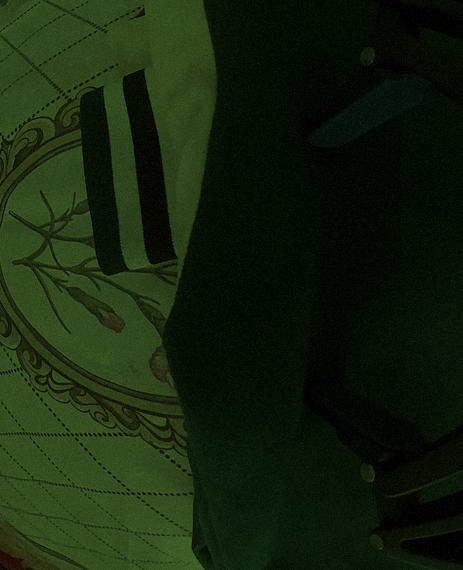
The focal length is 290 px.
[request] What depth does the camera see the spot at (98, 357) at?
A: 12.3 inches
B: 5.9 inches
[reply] B
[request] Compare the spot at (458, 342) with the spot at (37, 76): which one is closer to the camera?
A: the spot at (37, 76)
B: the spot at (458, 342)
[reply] B
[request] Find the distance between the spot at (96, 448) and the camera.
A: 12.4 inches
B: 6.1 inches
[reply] B
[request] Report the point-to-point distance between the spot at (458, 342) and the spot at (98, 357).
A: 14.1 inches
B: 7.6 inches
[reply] B
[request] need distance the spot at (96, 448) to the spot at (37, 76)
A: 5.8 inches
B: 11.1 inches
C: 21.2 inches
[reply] B
